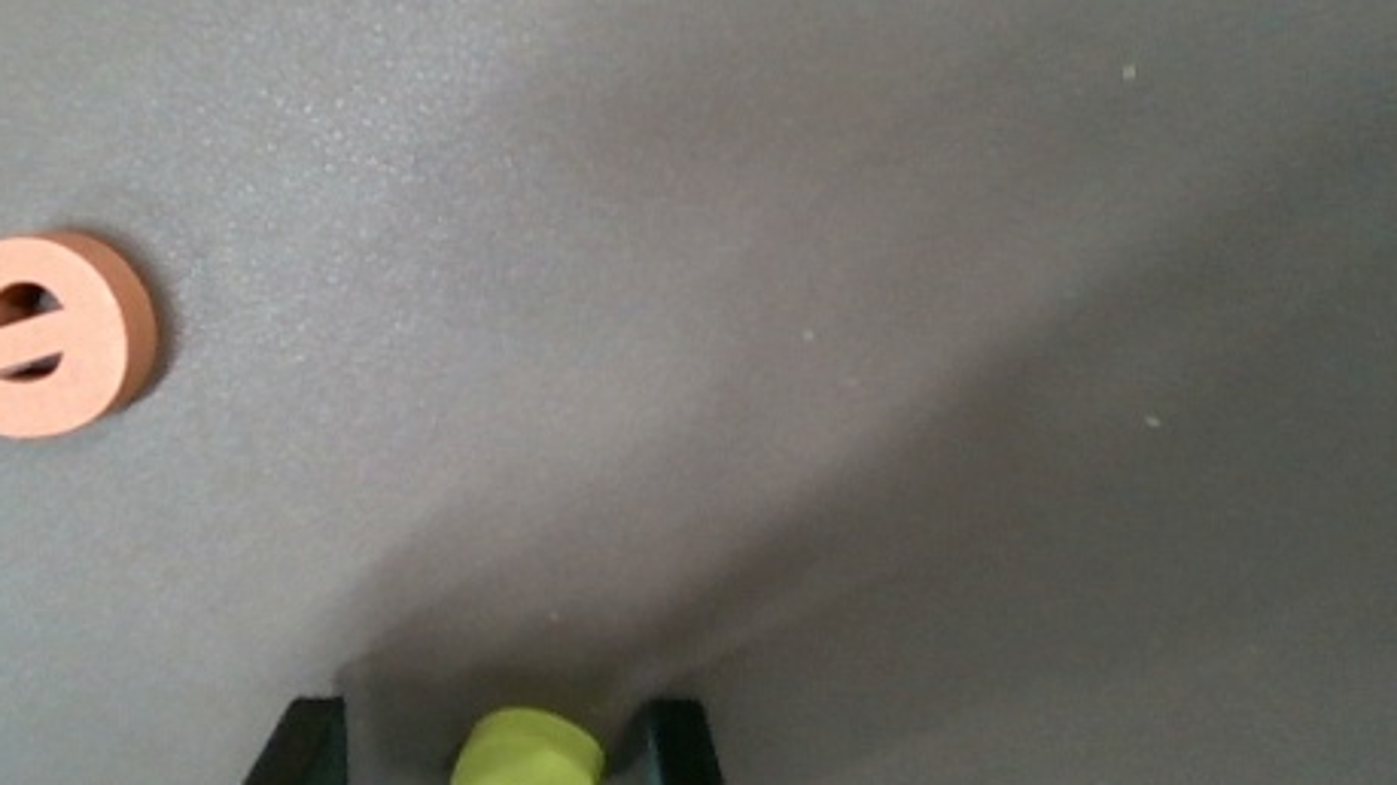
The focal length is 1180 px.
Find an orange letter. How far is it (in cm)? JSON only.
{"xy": [56, 333], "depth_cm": 14.9}
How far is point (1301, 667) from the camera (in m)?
0.143
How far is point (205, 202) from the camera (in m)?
0.152
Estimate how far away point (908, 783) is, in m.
0.153
